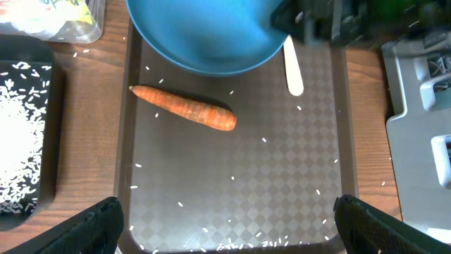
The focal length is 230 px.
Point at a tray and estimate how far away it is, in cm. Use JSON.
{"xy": [182, 158], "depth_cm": 27.7}
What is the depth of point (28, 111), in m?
0.25
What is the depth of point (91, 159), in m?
0.26
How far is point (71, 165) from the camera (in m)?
0.26
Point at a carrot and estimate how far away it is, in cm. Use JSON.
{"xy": [206, 113], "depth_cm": 26.7}
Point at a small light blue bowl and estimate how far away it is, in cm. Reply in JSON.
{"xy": [215, 36], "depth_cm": 31.3}
